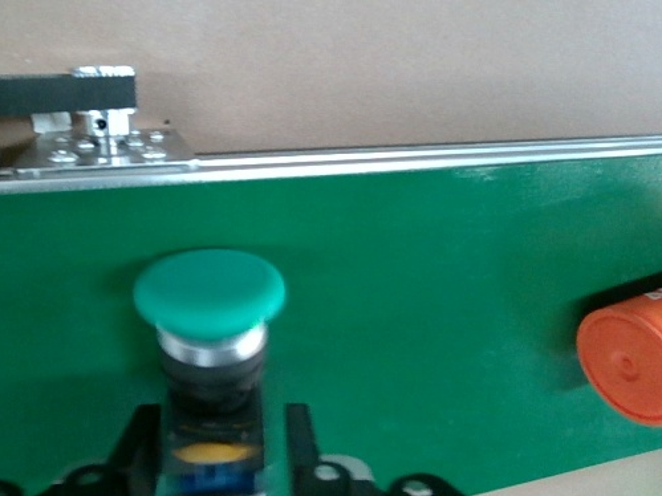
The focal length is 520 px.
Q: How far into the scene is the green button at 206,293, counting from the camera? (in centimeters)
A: 13.9 cm
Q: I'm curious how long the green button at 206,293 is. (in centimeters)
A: 4.1 cm
